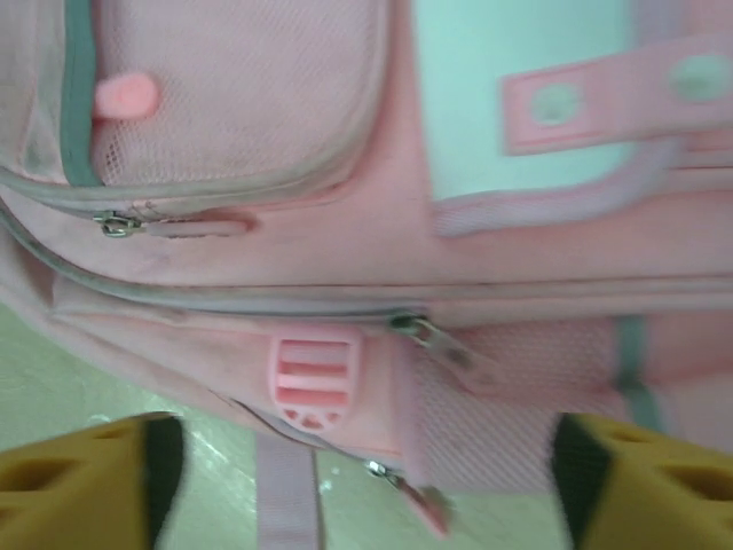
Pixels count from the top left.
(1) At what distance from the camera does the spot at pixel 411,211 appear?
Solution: In this image, the depth of the spot at pixel 411,211 is roughly 13.8cm.
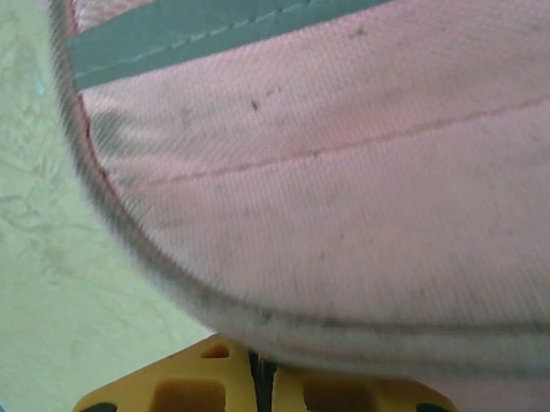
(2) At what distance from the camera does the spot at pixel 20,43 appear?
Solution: In this image, the depth of the spot at pixel 20,43 is roughly 24.7cm.
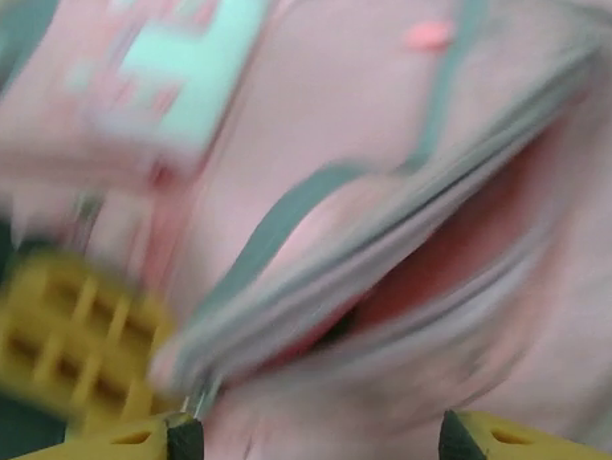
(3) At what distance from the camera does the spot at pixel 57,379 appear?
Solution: In this image, the depth of the spot at pixel 57,379 is roughly 12.8cm.
